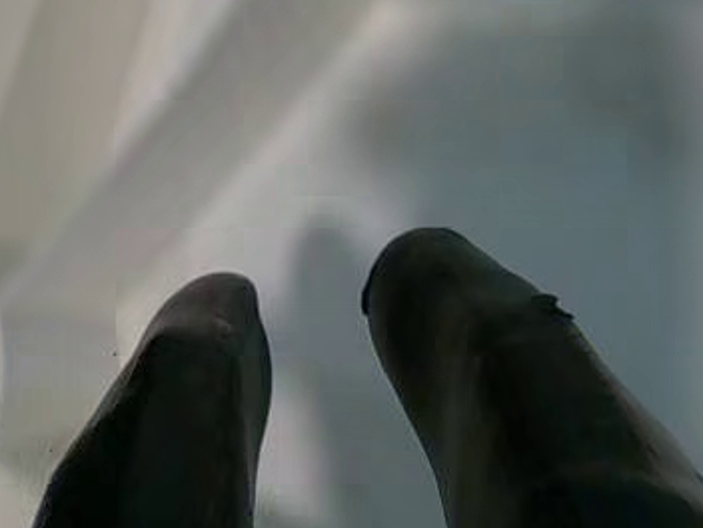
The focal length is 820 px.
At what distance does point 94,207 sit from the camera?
0.472 feet

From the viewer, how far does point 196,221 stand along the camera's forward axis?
0.483ft

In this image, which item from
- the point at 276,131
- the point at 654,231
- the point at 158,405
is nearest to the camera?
the point at 158,405

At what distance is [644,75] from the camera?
112 millimetres

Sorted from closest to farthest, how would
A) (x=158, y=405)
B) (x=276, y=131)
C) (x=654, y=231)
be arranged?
(x=158, y=405) → (x=654, y=231) → (x=276, y=131)

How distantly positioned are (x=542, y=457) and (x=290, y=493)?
65 mm

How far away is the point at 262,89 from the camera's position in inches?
5.38

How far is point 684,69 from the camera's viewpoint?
11.0 cm

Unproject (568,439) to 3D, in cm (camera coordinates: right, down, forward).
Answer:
(1.7, 1.4, 6.9)

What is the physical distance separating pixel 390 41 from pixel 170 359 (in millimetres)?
77

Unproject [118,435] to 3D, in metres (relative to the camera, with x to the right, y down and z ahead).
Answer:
(-0.020, 0.014, 0.068)

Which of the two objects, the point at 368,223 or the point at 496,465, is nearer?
the point at 496,465

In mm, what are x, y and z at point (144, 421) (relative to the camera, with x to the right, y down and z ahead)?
(-18, 13, 68)

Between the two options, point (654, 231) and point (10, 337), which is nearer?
point (654, 231)

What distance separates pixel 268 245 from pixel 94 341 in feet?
0.130

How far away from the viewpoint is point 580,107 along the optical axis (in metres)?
0.115

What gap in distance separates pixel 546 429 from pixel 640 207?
4.7cm

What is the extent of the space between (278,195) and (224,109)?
0.70 inches

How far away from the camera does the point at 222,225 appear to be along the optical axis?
145 mm

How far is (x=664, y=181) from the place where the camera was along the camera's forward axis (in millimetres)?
107

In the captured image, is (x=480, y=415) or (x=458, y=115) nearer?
(x=480, y=415)

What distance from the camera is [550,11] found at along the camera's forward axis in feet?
0.391
